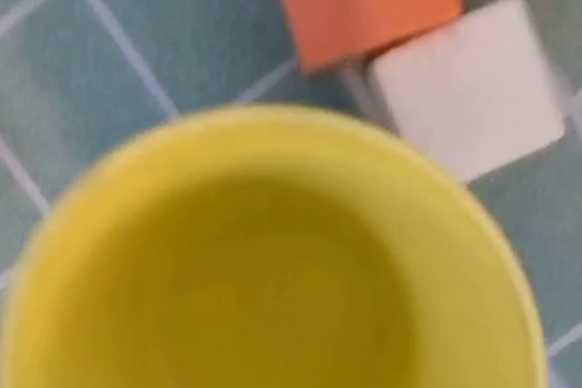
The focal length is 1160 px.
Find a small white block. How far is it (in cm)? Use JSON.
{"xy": [465, 91], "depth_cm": 25.9}
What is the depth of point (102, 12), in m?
0.286
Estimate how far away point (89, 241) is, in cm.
20.9
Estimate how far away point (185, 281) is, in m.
0.285
